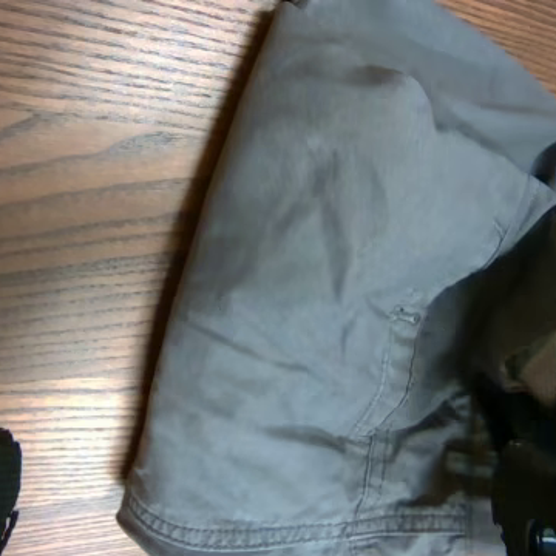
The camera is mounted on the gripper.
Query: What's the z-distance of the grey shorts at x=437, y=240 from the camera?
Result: 0.238 m
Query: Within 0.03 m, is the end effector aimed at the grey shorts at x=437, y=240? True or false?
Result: false
